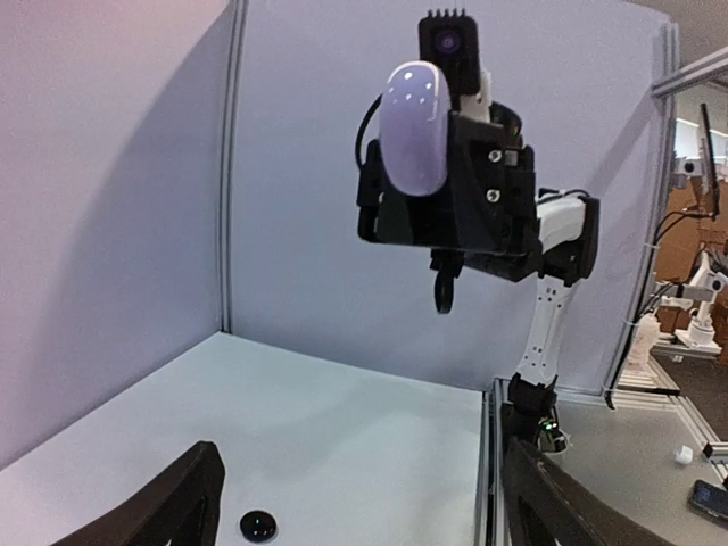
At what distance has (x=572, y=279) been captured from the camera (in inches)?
19.63

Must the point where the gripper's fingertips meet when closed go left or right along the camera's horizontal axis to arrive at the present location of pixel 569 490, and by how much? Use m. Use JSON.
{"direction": "right", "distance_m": 0.044}

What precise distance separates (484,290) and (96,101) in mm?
867

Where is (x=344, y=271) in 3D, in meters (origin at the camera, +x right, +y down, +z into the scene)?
(-0.039, 0.009, 0.922)

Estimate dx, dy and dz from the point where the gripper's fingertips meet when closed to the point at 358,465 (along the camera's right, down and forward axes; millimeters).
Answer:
(-3, 274, 489)

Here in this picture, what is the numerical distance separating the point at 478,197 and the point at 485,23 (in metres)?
0.764

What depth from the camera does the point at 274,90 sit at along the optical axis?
0.862 m

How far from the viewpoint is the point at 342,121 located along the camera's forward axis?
0.836 metres

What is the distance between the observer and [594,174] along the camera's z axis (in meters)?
0.707

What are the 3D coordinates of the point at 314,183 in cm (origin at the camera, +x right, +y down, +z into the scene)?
(-10.8, -19.6, 89.2)

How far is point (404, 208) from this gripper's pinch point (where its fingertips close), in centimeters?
12.7

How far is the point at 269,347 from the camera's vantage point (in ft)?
3.116

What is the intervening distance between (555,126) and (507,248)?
2.236 ft

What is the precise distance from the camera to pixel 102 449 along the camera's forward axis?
0.505 metres

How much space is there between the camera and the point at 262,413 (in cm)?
68.8

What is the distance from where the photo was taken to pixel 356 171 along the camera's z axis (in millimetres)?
855

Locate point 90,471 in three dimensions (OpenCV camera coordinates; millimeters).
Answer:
(-427, 323, 451)

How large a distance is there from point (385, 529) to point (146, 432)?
1.434ft

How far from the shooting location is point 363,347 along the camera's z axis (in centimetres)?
95.8

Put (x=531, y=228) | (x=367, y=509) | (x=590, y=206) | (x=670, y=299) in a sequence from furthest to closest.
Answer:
1. (x=670, y=299)
2. (x=367, y=509)
3. (x=590, y=206)
4. (x=531, y=228)

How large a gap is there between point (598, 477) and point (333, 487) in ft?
1.541

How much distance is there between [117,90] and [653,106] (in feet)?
3.544

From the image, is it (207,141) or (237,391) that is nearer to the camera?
(237,391)

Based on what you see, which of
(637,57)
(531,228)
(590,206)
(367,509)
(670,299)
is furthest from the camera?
(670,299)

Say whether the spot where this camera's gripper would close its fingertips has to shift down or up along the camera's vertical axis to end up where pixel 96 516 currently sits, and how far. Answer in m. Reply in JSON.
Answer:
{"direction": "down", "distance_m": 0.297}

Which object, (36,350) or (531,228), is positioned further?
(36,350)

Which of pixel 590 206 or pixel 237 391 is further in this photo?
pixel 237 391
